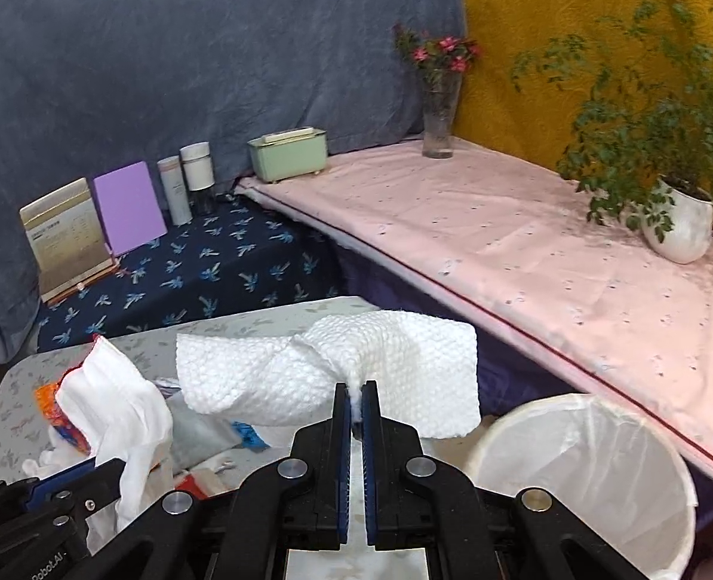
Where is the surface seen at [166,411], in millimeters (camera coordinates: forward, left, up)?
(176, 105, -65)

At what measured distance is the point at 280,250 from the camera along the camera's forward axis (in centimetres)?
81.8

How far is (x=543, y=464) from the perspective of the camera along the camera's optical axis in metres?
0.374

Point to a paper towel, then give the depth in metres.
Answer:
(331, 375), 0.129 metres

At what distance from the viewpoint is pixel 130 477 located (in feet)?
0.460

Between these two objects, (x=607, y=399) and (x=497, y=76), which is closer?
(x=607, y=399)

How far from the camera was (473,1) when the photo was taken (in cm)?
79.4

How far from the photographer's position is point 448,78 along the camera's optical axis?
967 mm

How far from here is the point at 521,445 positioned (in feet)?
1.166

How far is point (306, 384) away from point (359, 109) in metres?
1.153

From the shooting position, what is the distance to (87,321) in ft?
1.937

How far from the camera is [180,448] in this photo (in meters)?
0.327

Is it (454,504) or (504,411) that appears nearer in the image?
(454,504)

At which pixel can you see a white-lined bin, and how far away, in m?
[588,476], 0.352 m

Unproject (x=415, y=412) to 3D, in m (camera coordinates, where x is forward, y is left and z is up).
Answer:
(0.150, -0.025, -0.052)

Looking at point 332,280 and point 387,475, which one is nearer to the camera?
point 387,475

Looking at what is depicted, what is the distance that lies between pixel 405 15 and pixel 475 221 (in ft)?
2.623

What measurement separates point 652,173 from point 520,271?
411 millimetres

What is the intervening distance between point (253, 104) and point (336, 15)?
37.3 cm
